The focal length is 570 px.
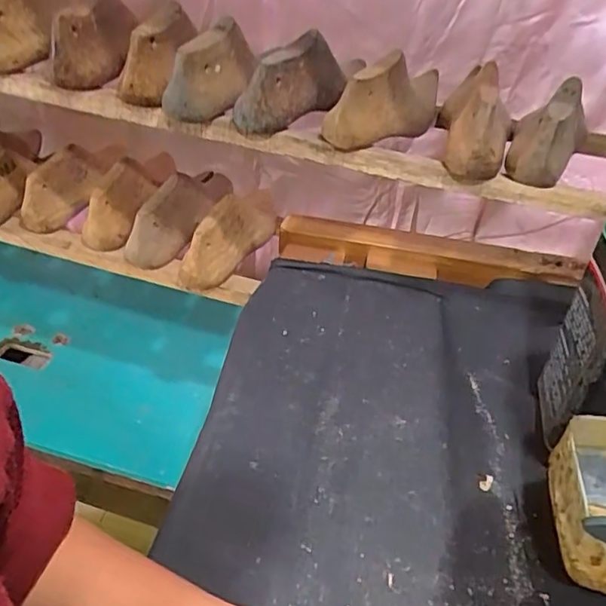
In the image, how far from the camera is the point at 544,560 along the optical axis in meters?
0.475

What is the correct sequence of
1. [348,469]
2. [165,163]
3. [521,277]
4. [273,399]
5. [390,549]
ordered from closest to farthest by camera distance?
1. [390,549]
2. [348,469]
3. [273,399]
4. [521,277]
5. [165,163]

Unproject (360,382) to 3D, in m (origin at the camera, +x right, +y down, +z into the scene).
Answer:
(0.057, 0.079, 0.568)

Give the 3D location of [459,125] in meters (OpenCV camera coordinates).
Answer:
(0.155, -0.176, 0.567)

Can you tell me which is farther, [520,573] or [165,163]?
[165,163]

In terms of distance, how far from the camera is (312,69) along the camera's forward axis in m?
0.612

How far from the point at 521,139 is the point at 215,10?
2.120 ft

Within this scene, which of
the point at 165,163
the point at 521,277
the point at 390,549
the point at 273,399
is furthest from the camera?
the point at 165,163

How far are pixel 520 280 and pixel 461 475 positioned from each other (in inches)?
12.67

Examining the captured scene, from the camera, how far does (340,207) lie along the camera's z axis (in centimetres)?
118.2

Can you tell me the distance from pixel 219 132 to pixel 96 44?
7.37 inches

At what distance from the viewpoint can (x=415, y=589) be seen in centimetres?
41.2

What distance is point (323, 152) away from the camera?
0.583 m

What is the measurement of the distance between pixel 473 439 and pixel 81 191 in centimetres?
61.5

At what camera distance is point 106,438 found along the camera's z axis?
830 millimetres

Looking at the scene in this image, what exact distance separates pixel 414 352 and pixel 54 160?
544mm

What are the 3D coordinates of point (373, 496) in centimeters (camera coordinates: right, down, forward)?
(5.8, 15.8, 46.9)

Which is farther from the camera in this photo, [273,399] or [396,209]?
[396,209]

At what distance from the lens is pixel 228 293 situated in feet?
2.320

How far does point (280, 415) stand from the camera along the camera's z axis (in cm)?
52.7

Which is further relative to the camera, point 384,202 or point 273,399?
point 384,202

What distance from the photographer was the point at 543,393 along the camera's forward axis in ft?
1.853

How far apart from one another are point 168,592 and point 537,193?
0.452 metres
